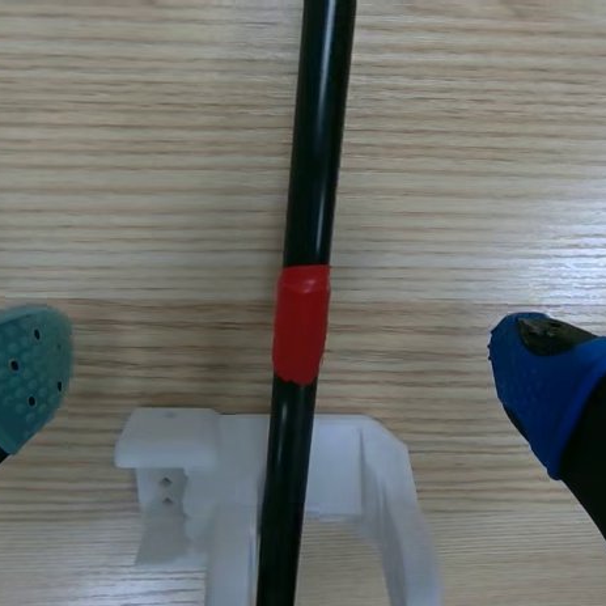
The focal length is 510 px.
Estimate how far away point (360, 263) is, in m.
0.156
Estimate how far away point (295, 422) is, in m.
0.137
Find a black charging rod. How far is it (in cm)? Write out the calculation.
Position in the image: (316, 157)
Edges: (276, 311), (326, 316)
Span in the image = sqrt((326 - 276)^2 + (316 - 311)^2) = 50 px
Physical span ≈ 1.2 cm
Depth = focal length * physical span / span in the image = 510 * 1.2 / 50 = 12.2 cm
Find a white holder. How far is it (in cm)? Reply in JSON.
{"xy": [346, 503], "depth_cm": 15.9}
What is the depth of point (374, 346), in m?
0.166
